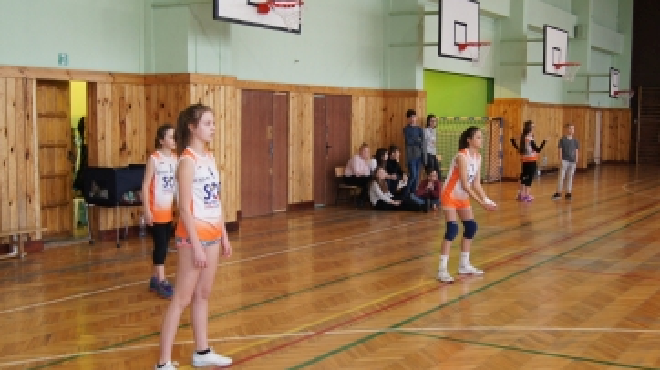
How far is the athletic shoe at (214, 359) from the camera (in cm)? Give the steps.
Edge pixels: (192, 359), (231, 358)
Physical size parallel to the image plane ≈ 25.7 cm
Apparent size = √((231 − 192)² + (359 − 358)²) = 39 px
Focal length ≈ 820 px
Distance from the camera = focal length × physical size / apparent size = 820 × 25.7 / 39 = 540.4 cm
